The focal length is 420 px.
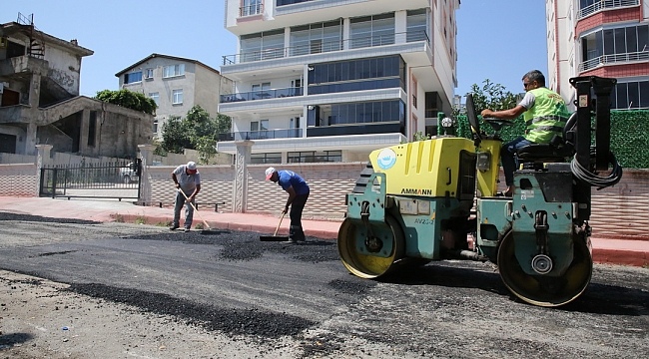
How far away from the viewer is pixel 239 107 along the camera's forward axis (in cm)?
3059

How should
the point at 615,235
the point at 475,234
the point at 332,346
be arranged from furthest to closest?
1. the point at 615,235
2. the point at 475,234
3. the point at 332,346

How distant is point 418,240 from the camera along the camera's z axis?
4.62 m

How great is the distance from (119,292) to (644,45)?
23726 millimetres

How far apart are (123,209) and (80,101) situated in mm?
25949

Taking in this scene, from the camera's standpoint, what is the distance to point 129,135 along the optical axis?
37312mm

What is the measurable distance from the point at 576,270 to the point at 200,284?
3782 mm

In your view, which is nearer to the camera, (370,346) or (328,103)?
(370,346)

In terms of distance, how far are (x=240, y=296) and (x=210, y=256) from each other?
226 centimetres

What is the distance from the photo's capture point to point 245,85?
105ft

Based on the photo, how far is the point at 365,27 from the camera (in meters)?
28.1

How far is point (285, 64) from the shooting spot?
29125mm

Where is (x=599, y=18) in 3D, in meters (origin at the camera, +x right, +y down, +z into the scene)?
(13.33, -7.81, 20.14)

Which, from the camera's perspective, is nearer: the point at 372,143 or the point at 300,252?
the point at 300,252

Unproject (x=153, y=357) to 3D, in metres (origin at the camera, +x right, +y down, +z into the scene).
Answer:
(-1.12, 1.17, 2.72)

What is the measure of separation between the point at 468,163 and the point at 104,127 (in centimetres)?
3730

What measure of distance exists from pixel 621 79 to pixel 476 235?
19.9 metres

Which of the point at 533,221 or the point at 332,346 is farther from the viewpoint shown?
the point at 533,221

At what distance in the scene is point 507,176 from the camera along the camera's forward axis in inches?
174

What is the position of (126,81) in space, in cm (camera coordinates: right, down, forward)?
(-2202, -1093, 4619)

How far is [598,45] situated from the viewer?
20.3 m

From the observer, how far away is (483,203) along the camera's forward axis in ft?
13.8

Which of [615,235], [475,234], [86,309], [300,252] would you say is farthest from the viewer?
[615,235]
